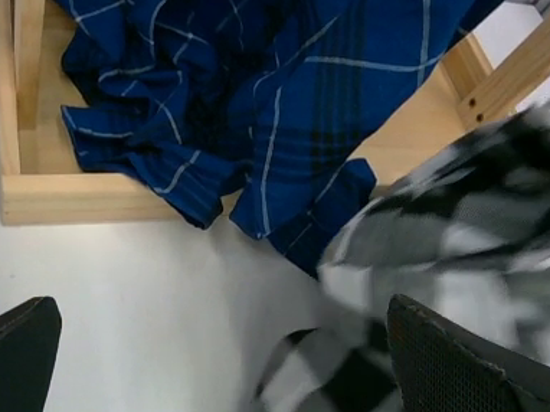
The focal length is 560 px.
The distance separating the blue plaid at (291, 20) from the fingertips is 29.8 centimetres.
Lining my fingers up with the checked cloth at (481, 293) takes a sideways move of 12.8 centimetres to the right.
